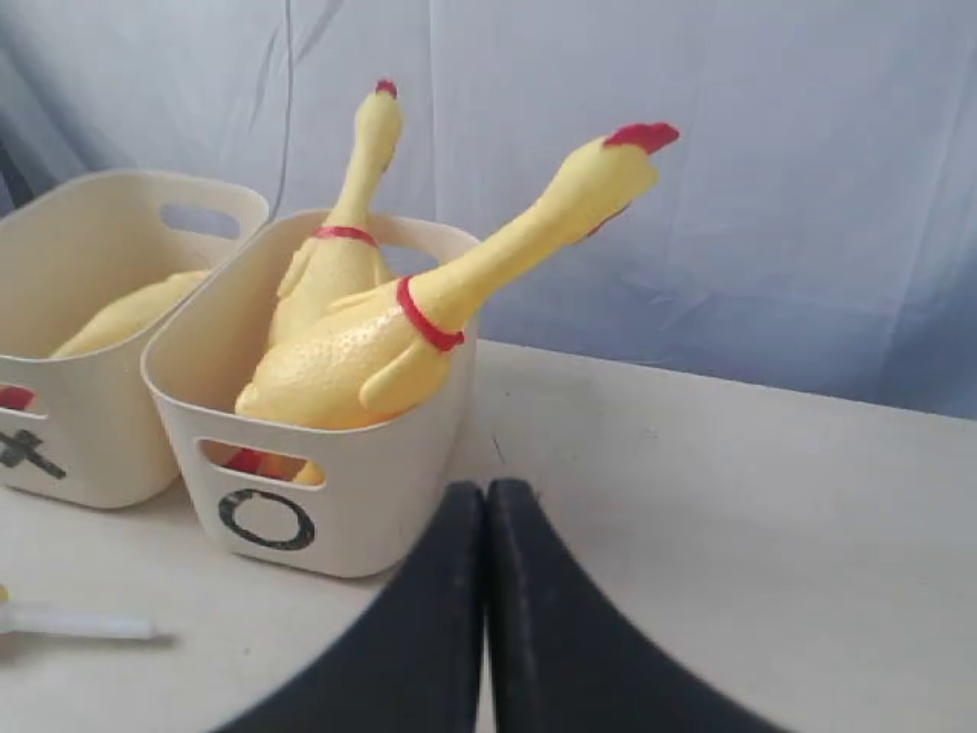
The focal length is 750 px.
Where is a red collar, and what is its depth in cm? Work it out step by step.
Pixel: (435, 336)
Opposite edges: (397, 287), (454, 346)
Apparent span = √((454 − 397)² + (346 − 287)²) = 82 px
Physical span ≈ 4.5 cm
Distance from the camera = focal length × physical span / apparent span = 750 × 4.5 / 82 = 41.2 cm
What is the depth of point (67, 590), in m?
0.486
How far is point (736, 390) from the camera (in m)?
0.683
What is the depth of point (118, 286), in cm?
65.2
